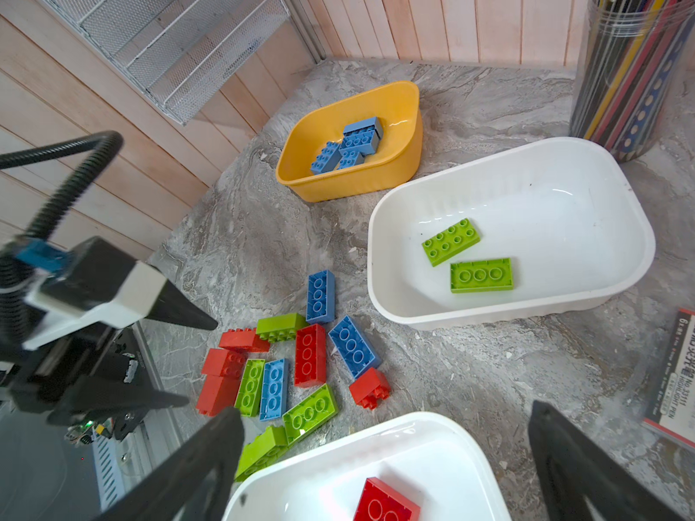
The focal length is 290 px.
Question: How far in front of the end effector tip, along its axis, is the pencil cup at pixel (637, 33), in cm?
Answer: The pencil cup at pixel (637, 33): 21.5 centimetres.

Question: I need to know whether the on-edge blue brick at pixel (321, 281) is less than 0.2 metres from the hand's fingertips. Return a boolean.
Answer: False

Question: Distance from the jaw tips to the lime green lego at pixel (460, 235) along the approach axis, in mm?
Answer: 259 millimetres more.

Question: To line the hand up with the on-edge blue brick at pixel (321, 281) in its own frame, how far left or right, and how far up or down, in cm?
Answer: Move 7.8 centimetres left and 12.0 centimetres down.

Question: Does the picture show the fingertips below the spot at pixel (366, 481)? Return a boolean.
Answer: False.

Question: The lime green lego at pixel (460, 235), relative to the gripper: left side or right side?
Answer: Right for the lime green lego at pixel (460, 235).

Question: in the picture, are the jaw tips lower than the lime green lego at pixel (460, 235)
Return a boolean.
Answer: True.

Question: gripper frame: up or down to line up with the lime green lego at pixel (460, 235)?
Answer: Go down.

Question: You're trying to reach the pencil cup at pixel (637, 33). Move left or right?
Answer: Hmm, right.

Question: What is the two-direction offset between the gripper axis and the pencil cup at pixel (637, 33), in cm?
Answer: You'd move 20.6 centimetres right and 13.1 centimetres up.

